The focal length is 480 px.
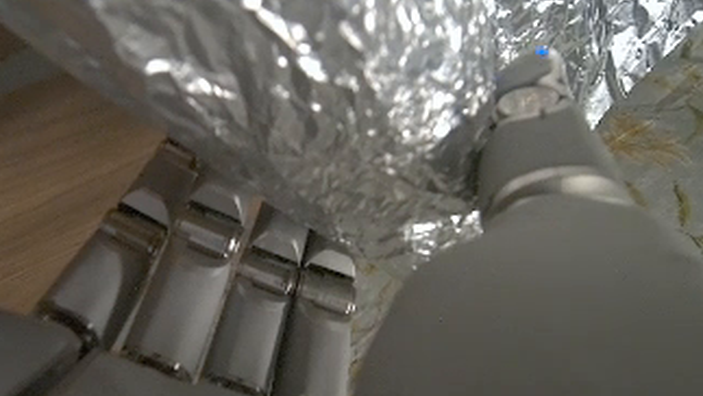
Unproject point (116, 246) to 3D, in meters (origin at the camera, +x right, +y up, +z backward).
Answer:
(-0.051, -0.010, -0.098)

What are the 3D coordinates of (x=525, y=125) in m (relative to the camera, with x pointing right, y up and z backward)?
(0.031, 0.012, -0.101)

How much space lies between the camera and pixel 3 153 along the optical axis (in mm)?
244

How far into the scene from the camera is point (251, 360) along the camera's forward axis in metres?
0.10

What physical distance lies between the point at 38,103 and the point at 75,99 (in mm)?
21

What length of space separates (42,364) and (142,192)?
0.178ft

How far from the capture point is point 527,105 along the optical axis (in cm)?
10.6

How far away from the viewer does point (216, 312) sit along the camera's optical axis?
104 mm

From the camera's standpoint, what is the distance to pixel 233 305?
0.11 metres

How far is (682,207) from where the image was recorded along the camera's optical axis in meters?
0.57

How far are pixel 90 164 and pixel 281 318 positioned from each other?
24.5cm

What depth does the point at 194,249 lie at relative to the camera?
0.11 metres

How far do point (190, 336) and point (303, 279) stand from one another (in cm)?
3.3

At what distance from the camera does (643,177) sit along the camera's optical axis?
1.967ft

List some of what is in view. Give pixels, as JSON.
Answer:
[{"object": "foil", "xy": [279, 16]}]
